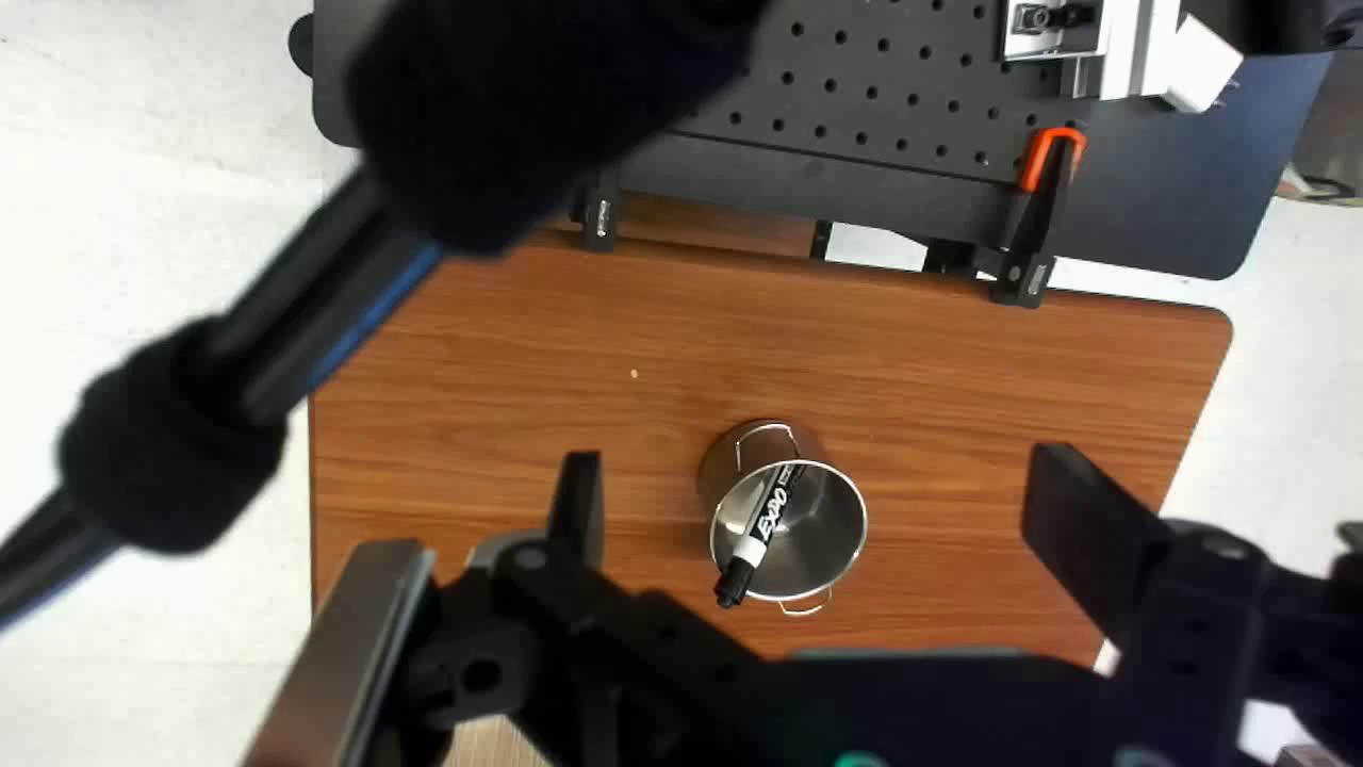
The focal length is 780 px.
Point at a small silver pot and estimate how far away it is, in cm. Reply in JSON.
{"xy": [821, 531], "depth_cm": 52.5}
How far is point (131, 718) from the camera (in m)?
1.559
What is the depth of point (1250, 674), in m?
0.089
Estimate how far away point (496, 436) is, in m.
0.493
